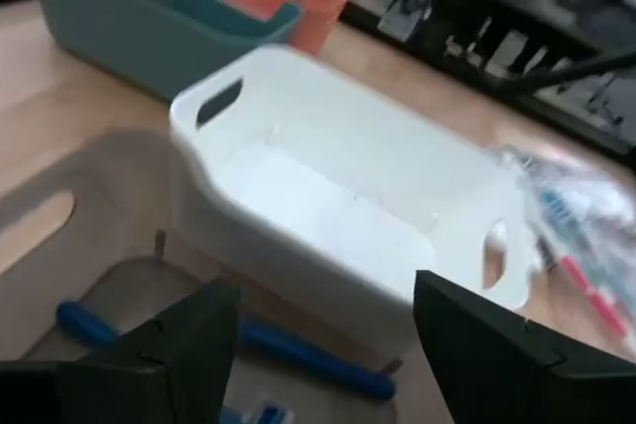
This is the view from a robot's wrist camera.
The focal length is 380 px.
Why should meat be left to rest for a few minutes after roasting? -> Resting helps the meat keep its juices when it is cut.
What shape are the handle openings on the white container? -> Elongated ovals with rounded ends
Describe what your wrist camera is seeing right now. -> I see an empty white bin on a light wooden surface, with a greyish bin holding blue items in the lower left and a teal container behind. Some clear plastic packaging with pink and blue items lies to the right, and my dark gripper fingers show at the bottom. The picture is a little blurry.
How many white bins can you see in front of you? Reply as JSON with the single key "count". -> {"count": 1}
